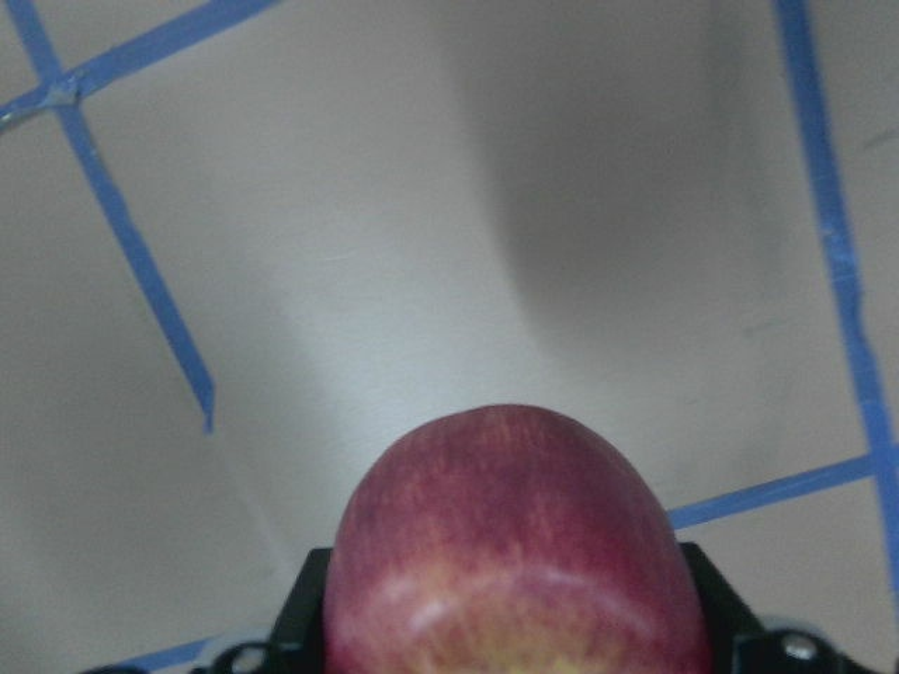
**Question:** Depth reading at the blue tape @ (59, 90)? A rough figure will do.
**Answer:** The depth is 23 cm.

